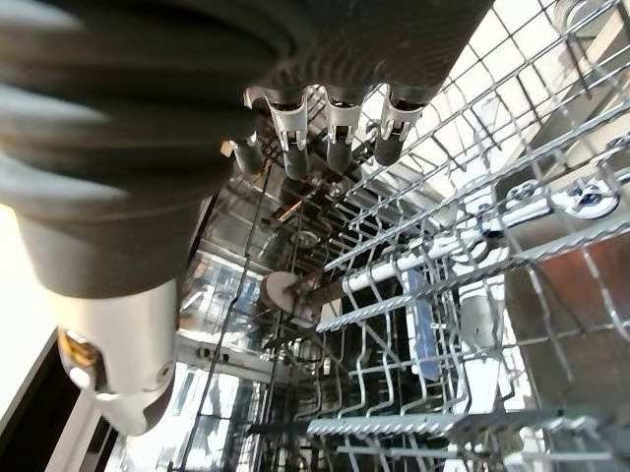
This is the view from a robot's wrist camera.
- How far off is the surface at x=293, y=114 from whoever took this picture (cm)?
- Around 14.2 centimetres
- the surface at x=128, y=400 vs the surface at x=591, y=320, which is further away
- The surface at x=591, y=320
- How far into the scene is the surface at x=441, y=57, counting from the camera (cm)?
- Around 7.9 centimetres
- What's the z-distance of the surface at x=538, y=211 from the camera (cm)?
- Around 26.3 centimetres
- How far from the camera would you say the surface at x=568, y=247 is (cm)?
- Around 17.6 centimetres
